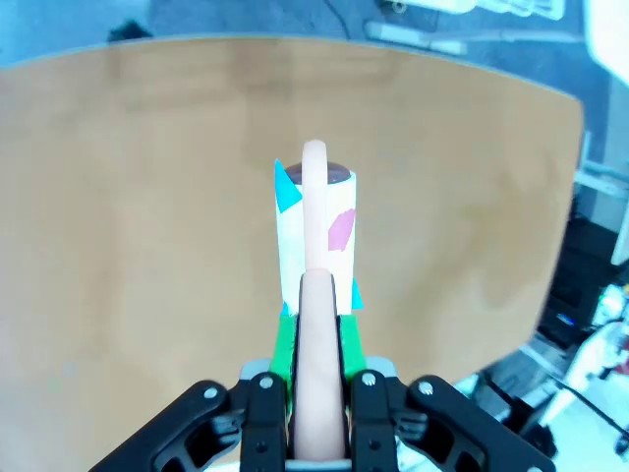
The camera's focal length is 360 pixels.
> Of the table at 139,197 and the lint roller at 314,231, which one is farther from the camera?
The table is further away.
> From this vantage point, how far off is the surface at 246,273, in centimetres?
Roughly 37.9 centimetres from the viewpoint.
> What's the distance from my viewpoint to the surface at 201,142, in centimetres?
Approximately 31.0 centimetres.
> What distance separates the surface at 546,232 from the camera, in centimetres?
62.1 centimetres from the camera.
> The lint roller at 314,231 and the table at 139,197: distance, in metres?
Looks like 0.227 metres.
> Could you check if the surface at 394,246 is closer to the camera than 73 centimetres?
Yes.
